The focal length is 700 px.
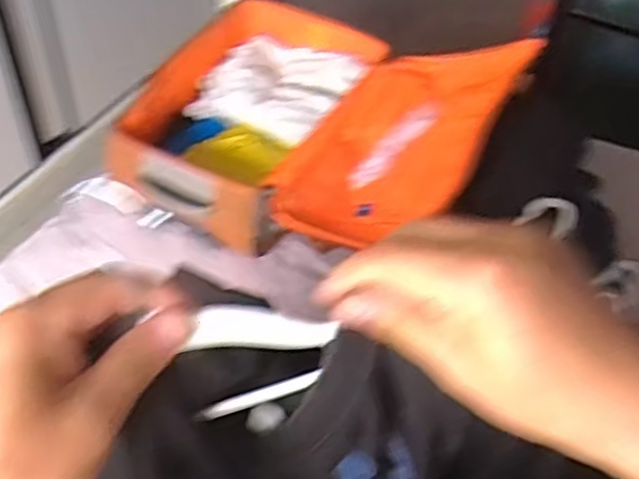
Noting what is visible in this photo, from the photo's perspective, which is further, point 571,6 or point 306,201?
point 571,6

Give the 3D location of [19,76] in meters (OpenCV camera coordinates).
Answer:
(-0.793, -0.430, 1.835)

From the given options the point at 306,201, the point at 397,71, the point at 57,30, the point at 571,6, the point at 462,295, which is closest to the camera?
the point at 462,295

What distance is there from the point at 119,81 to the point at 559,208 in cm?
151.9

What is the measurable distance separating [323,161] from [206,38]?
1.521ft

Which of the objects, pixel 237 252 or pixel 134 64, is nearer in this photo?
pixel 237 252

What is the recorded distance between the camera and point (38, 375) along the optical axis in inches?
10.79

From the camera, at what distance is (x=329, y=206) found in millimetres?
1376

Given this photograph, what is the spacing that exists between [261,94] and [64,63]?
726mm

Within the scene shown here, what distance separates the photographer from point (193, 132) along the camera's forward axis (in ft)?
5.233

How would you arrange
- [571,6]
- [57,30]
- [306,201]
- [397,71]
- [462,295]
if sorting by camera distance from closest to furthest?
[462,295]
[306,201]
[397,71]
[57,30]
[571,6]

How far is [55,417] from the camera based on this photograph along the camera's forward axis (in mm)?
268

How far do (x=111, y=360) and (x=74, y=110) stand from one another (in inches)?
75.53

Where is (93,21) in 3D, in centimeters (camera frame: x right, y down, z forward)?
(-65.3, -63.0, 202.1)

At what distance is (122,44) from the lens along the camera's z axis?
7.008 ft

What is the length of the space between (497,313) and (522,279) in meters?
0.016

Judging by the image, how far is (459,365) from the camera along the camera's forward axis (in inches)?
11.68

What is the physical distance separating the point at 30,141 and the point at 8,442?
6.020ft

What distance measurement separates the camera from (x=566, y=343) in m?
0.279

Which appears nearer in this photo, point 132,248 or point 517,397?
point 517,397

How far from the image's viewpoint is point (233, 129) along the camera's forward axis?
61.03 inches

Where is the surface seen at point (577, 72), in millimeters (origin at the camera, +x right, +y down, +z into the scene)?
(816, -526, 2271)

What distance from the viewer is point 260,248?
1445 mm
